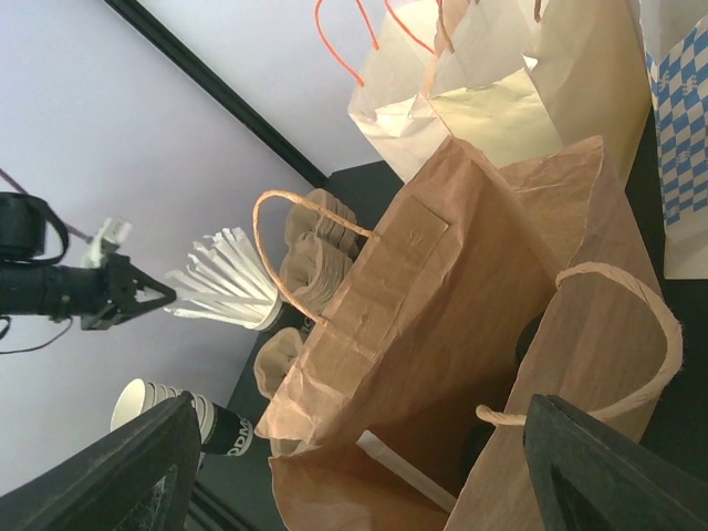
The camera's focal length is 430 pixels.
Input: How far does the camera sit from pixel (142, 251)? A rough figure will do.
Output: 32 inches
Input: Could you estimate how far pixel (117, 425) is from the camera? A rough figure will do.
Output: 25 inches
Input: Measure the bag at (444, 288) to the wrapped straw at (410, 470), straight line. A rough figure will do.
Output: 6 inches
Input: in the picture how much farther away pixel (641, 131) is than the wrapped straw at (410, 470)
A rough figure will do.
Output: 8 inches
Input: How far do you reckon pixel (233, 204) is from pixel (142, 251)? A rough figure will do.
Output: 9 inches
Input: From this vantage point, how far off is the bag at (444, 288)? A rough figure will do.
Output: 14 inches
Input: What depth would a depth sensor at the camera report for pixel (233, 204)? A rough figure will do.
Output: 37 inches
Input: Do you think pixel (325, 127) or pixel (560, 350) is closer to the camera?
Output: pixel (560, 350)
